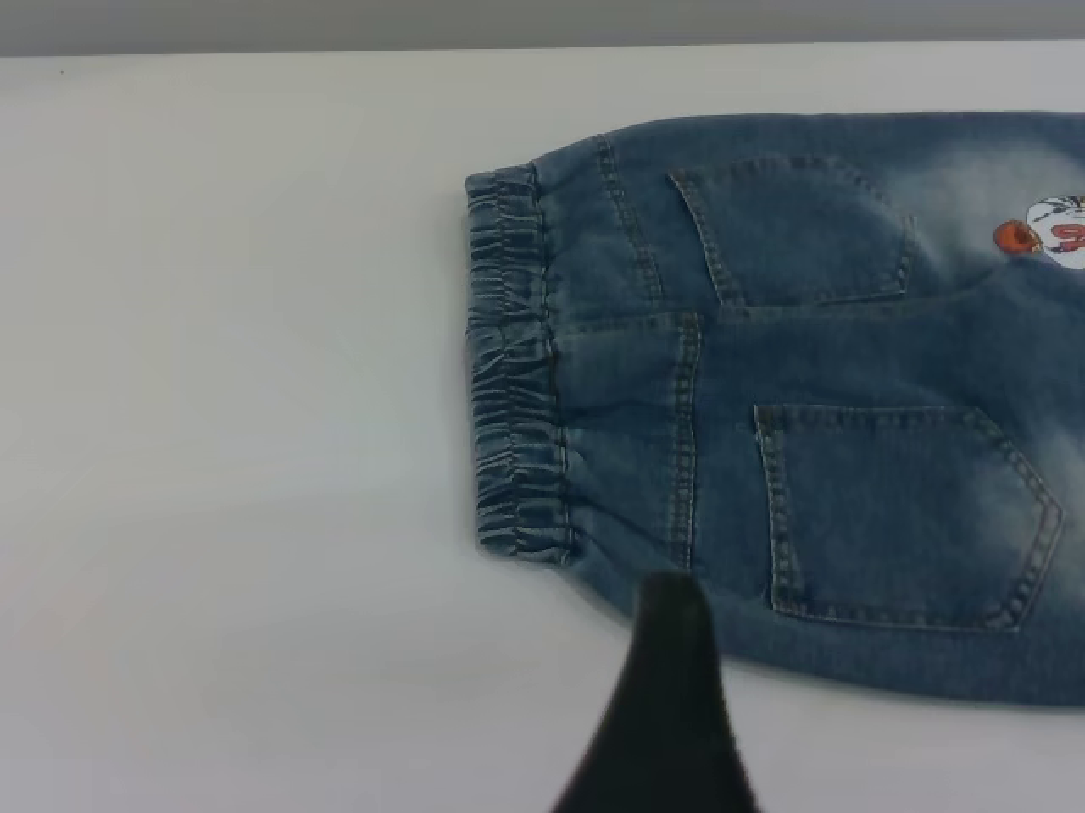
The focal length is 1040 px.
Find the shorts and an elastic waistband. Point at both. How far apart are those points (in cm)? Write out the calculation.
Shorts: pixel (777, 346), depth: about 53.1 cm
Elastic waistband: pixel (514, 397), depth: about 51.2 cm
Offset in the image plane: about 13.6 cm
Depth offset = 53.1 - 51.2 = 1.9 cm
Total distance = sqrt(offset in the image plane^2 + depth offset^2) = sqrt(13.6^2 + 1.9^2) = 13.7 cm
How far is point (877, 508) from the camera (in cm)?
48.1
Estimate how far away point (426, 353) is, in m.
0.546
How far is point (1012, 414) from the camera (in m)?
0.502
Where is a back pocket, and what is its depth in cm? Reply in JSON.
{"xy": [912, 520], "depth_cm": 47.7}
